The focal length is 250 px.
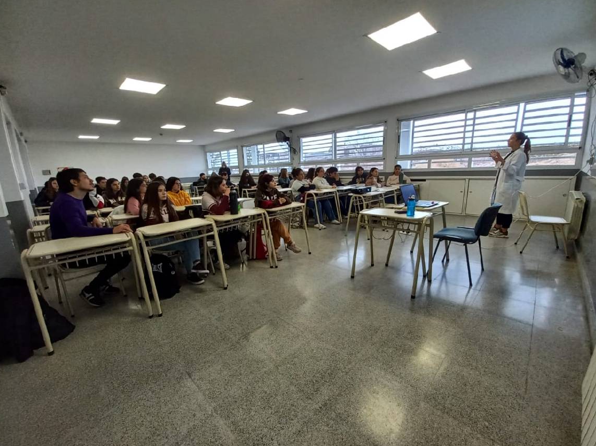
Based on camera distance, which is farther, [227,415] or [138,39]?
[138,39]

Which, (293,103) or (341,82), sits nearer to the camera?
(341,82)

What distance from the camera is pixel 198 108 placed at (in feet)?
19.3

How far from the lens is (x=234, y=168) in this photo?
12.8m

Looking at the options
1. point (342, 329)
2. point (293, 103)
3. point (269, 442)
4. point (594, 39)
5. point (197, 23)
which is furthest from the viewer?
point (293, 103)

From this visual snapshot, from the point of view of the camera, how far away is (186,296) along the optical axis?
2464 mm

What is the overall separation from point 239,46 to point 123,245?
8.70 ft

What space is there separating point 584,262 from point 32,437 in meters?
4.38

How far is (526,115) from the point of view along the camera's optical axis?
474 cm

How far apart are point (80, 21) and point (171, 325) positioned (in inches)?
117

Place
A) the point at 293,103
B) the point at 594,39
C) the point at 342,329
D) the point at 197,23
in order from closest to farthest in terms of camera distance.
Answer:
the point at 342,329 < the point at 197,23 < the point at 594,39 < the point at 293,103

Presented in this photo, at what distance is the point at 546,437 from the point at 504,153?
5.66 m

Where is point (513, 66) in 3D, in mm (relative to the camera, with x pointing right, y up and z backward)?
(3463, 2525, -3960)

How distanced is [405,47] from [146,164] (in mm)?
11919

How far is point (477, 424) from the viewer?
1.14 m

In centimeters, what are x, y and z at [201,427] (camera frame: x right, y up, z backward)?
(-46, -98, -119)

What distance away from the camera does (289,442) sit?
111 cm

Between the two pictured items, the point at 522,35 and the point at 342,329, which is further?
the point at 522,35

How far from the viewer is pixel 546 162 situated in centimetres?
466

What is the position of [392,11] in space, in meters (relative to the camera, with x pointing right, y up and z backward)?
(0.94, 2.10, -2.45)

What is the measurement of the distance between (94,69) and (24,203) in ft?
6.95

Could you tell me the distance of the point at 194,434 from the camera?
1163 millimetres

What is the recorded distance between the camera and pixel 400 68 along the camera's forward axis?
3921 millimetres
